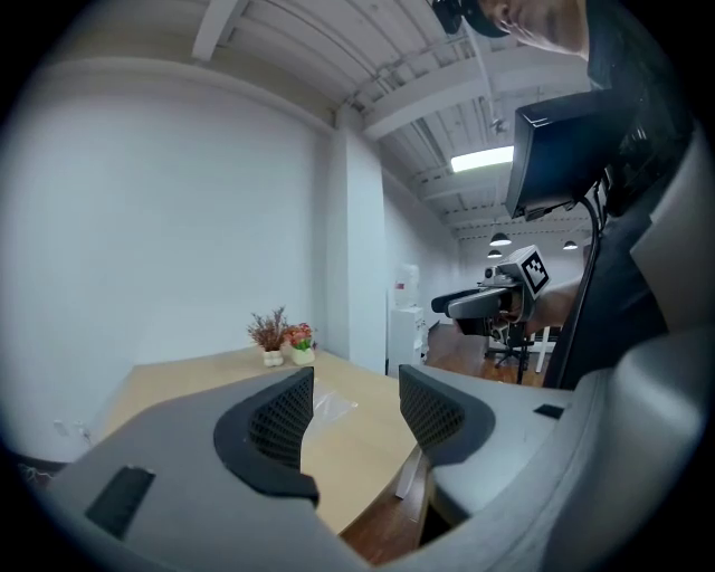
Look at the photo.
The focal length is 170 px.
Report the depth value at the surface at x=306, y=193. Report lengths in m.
Estimated at 1.274 metres.
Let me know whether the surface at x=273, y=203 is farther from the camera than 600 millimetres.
yes
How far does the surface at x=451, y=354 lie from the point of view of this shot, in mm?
Somewhere near 2258 millimetres.
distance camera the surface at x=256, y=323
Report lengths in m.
It's 0.969 metres away.
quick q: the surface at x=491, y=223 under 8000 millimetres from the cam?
yes
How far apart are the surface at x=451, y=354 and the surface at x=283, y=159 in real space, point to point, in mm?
Estimated: 3134 millimetres.
